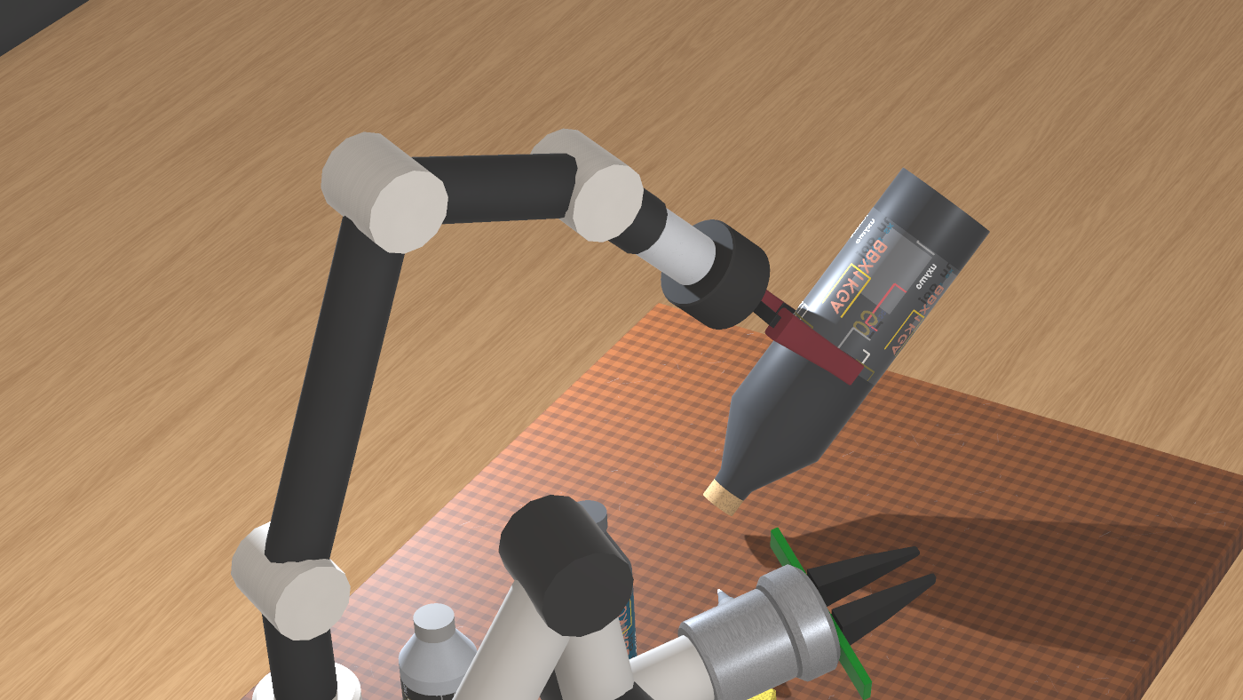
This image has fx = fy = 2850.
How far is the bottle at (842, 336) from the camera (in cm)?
231.4
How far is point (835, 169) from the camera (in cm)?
420.3
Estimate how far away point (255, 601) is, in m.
2.084
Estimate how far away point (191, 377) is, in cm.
382.5
